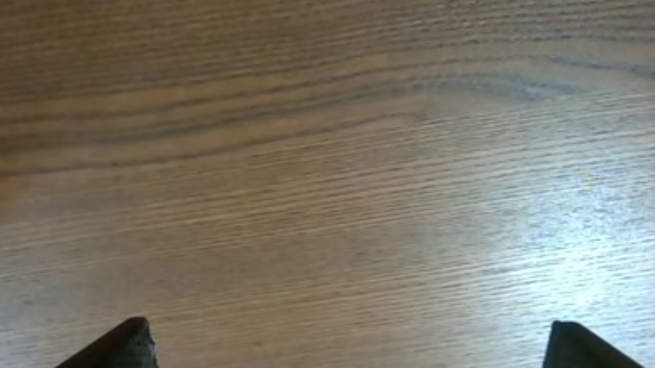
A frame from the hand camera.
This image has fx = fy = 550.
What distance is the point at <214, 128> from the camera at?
207 millimetres
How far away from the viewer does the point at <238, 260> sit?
231 millimetres
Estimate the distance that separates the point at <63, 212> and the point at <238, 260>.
70 millimetres
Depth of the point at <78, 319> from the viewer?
242 millimetres
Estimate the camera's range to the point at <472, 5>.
189 millimetres
